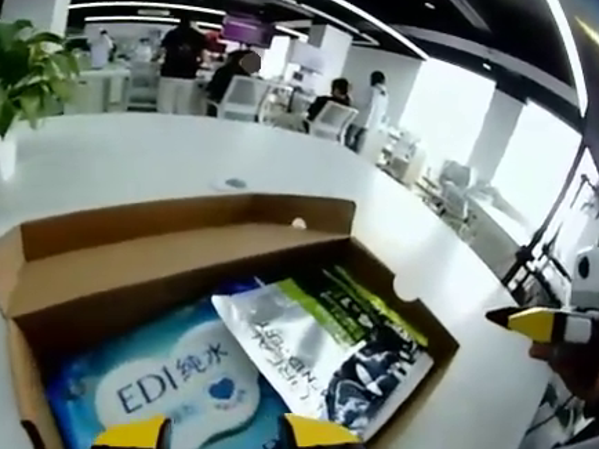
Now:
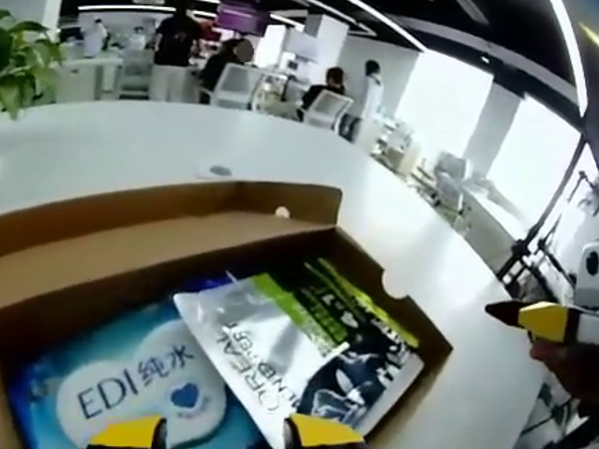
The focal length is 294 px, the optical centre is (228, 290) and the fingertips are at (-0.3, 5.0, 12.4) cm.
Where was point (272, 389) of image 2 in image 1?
[302, 380]
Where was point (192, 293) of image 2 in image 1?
[226, 295]
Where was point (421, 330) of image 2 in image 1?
[430, 330]
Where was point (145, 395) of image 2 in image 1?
[184, 390]
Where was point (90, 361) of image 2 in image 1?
[128, 360]
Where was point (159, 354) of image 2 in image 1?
[196, 352]
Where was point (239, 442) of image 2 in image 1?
[273, 430]
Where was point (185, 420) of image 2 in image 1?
[222, 411]
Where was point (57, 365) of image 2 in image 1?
[94, 364]
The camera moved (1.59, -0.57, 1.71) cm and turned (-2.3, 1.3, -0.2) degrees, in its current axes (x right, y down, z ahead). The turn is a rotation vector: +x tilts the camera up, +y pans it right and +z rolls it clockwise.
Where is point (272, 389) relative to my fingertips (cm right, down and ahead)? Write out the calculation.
Match in image 1: (302, 380)
Lens distortion: too large to triangulate
Depth ≈ 14.4 cm
Right of the camera ≈ 2.3 cm
Down from the camera ≈ 5.1 cm
Offset = (right, down, depth) − fingertips = (2.3, 5.1, 14.4) − (-0.3, 5.0, 12.4) = (2.6, 0.1, 2.0) cm
Between the fingers? no
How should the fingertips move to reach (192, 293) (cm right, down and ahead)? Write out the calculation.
Match in image 1: (226, 295)
Lens distortion: small
Corrected for the turn = (226, 295) rotated by (2.3, -1.3, 0.2) degrees = (219, 283)
Parallax in x = 219 − 192 = 27 px
Pixels from centre = 219 − 228 = -9 px
Depth = (focal length × move right − pixels from centre × move ahead) ÷ parallax = (294 × 1.59 − (-9) × 1.71) ÷ 27 = (467.46 − (-15.39)) ÷ 27 = 482.85 ÷ 27 = 17.9 cm
Right of the camera = (x − centre x) × depth ÷ focal length = (192 − 228) × 17.9 ÷ 294 = -2.2 cm
Down from the camera = (y − centre y) × depth ÷ focal length = (293 − 290) × 17.9 ÷ 294 = 0.2 cm
Offset = (right, down, depth) − fingertips = (-2.2, 0.2, 17.9) − (-0.3, 5.0, 12.4) = (-1.9, -4.8, 5.5) cm
Between the fingers? no
